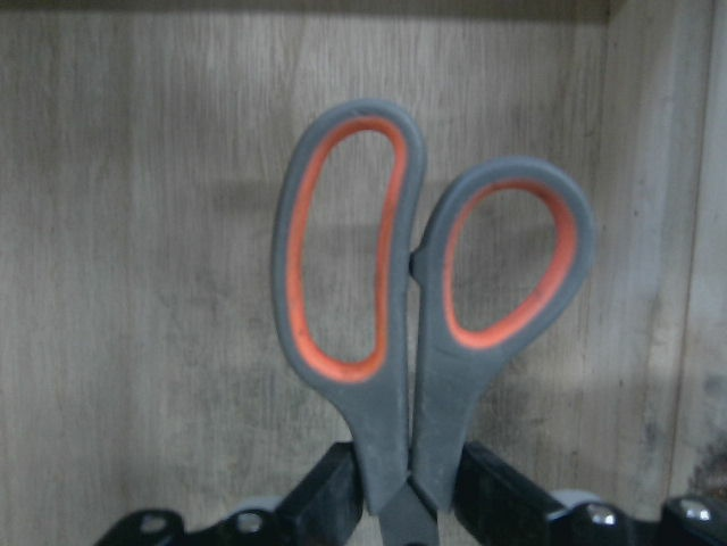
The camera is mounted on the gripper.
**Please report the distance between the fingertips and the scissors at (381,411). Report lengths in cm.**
3.7 cm.

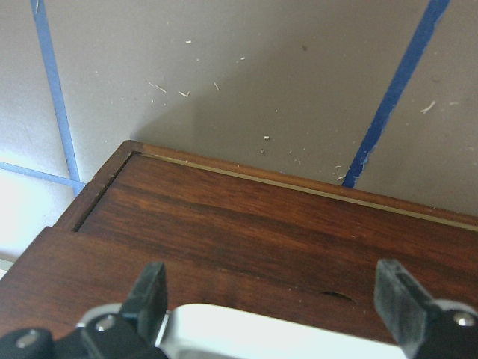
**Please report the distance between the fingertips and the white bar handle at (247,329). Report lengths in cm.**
4.4 cm.

